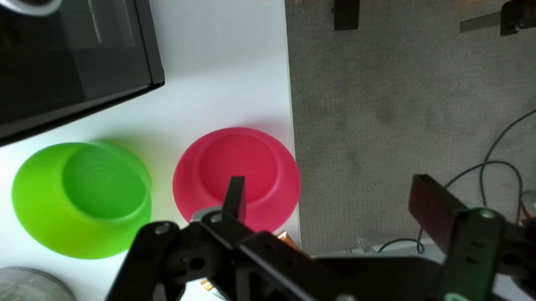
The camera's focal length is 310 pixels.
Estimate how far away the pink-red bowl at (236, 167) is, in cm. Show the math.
True span: about 12.3 cm
Opposite edges: (175, 168), (300, 186)
Apparent span = sqrt((300 - 175)^2 + (186 - 168)^2) = 126 px
Distance from the camera = focal length * true span / apparent span = 310 * 12.3 / 126 = 30.3 cm
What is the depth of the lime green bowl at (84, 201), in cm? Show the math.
True span: about 11.8 cm
Opposite edges: (81, 143), (81, 258)
Apparent span = 258 - 143 = 115 px
Distance from the camera = focal length * true span / apparent span = 310 * 11.8 / 115 = 31.8 cm
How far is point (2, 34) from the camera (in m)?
0.118
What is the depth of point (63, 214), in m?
0.327
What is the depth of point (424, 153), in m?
1.153
